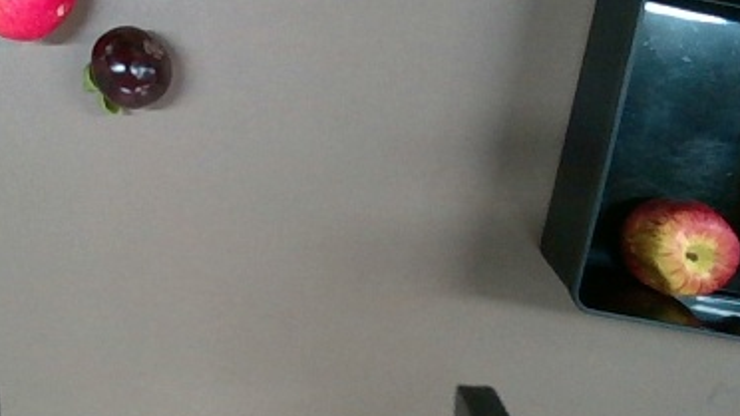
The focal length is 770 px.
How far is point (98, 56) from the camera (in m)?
0.55
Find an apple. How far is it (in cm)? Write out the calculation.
Pixel: (681, 245)
Endpoints: (676, 295), (685, 202)
Size in the image = √((685 - 676)² + (295 - 202)²) = 93 px
Real size ≈ 6.7 cm
Distance = focal length × real size / size in the image = 770 × 6.7 / 93 = 55.5 cm
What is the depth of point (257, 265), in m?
0.62
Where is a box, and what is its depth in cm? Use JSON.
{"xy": [699, 44], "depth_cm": 58.9}
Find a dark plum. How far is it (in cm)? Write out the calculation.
Pixel: (130, 70)
Endpoints: (86, 82), (167, 55)
Size in the image = √((167 - 86)² + (82 - 55)²) = 85 px
Real size ≈ 6.2 cm
Distance = focal length × real size / size in the image = 770 × 6.2 / 85 = 56.2 cm
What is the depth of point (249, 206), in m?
0.61
